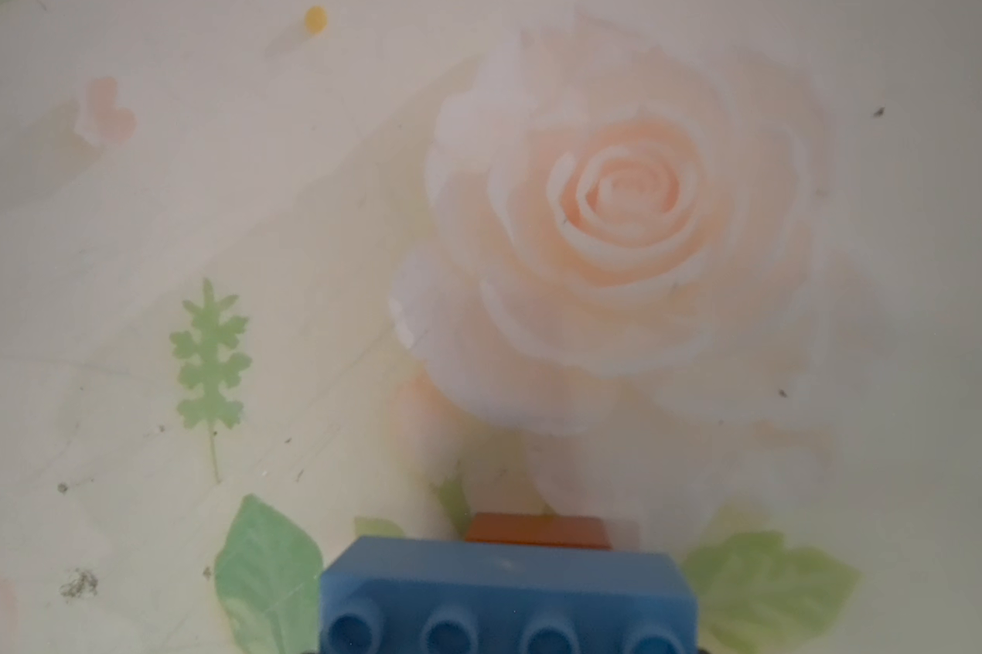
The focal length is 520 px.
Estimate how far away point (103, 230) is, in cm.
13.8
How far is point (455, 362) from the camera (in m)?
0.130
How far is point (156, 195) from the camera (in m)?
0.136
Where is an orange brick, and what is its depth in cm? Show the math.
Position in the image: (496, 526)
Edge pixels: (469, 525), (606, 534)
Size in pixels = √((606 - 469)² + (534 - 525)²) = 137 px
Actual size ≈ 3.4 cm
Distance from the camera = focal length · actual size / size in pixels = 520 · 3.4 / 137 = 12.9 cm
